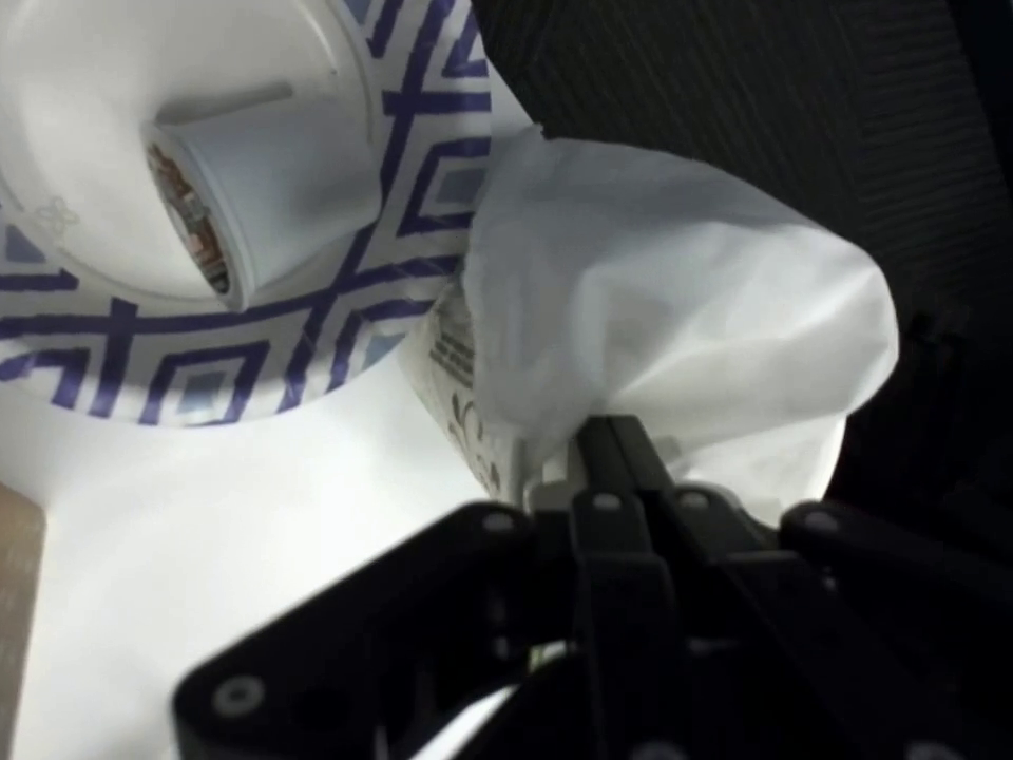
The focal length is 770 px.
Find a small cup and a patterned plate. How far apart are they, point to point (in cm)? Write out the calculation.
Small cup: pixel (266, 175), depth ≈ 18.0 cm
Patterned plate: pixel (153, 362), depth ≈ 19.7 cm
Gap across the image ≈ 5.4 cm
Depth gap = 19.7 - 18.0 = 1.7 cm
Distance = √(gap across the image² + depth gap²) = √(5.4² + 1.7²) = 5.7 cm
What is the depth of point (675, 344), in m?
0.162
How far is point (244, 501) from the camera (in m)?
0.246
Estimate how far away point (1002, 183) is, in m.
1.514
